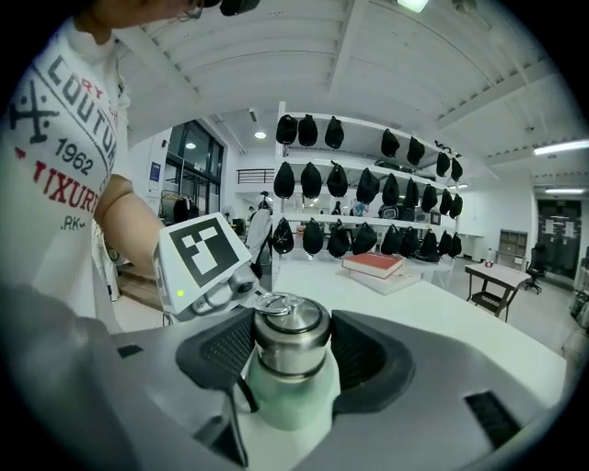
the depth at the spot at (327, 271) (centimeters)? Just the number. 56.6
the depth at the spot at (364, 221) (centimeters)? Just the number. 99.9
the depth at the spot at (393, 243) (centimeters)? Just the number. 93.9
the depth at the spot at (238, 172) (centimeters)? Just the number. 633.9
the depth at the spot at (213, 160) (centimeters)? Just the number. 494.0
the depth at the spot at (345, 271) (centimeters)? Just the number. 56.9
What's the depth to the spot at (391, 134) (centimeters)? Just the number. 82.5
